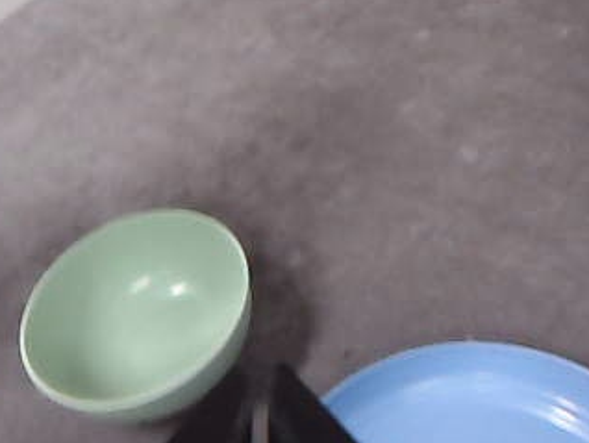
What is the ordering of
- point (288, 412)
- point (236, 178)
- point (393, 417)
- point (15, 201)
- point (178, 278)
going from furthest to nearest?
point (15, 201)
point (236, 178)
point (178, 278)
point (393, 417)
point (288, 412)

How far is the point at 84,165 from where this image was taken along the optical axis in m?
0.645

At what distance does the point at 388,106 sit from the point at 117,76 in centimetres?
25.0

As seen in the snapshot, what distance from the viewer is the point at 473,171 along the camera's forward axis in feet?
1.794

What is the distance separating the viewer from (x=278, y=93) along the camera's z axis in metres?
0.649

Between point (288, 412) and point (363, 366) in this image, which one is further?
point (363, 366)

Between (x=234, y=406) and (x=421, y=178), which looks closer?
(x=234, y=406)

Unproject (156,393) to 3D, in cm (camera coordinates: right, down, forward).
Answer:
(-7.1, 8.9, 43.2)

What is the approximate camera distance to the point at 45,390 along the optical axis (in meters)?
0.461

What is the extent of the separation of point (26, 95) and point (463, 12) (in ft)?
1.248

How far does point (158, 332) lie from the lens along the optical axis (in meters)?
0.518

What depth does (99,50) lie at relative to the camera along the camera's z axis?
2.463ft

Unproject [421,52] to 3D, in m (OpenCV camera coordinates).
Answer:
(0.097, -0.129, 0.640)

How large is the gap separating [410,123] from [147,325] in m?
0.230

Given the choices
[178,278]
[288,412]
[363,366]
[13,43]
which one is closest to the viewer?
[288,412]

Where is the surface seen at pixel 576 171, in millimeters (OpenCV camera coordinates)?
(174, -31, 526)

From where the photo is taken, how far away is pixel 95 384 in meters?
0.501

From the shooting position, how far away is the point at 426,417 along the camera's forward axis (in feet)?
1.423

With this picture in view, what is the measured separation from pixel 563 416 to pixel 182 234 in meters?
0.246

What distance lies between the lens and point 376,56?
2.131ft

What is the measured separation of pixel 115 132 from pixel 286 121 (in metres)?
0.143

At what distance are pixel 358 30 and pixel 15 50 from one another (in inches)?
13.22

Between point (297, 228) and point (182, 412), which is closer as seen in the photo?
point (182, 412)
